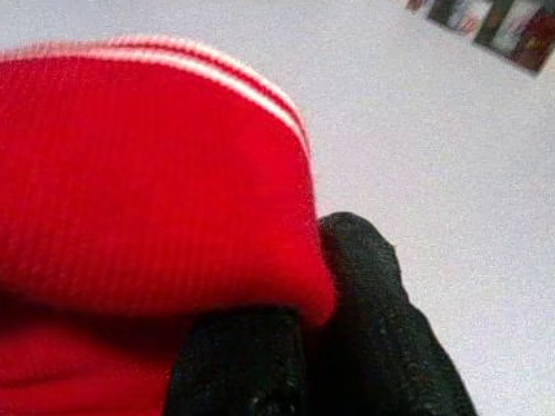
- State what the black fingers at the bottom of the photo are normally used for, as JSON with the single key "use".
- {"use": "gripping and holding objects"}
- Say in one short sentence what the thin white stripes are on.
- The white stripes are on the upper edge of the red ribbed fabric.
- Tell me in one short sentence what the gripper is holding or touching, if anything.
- The gripper is holding a piece of red ribbed fabric with white stripes.
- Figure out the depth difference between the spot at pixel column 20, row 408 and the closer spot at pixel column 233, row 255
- 2.8 centimeters
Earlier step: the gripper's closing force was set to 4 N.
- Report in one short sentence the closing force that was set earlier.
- The closing force was set to 4 N.
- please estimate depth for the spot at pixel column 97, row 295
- 6.0 centimeters
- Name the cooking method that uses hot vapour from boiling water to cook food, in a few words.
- Steaming
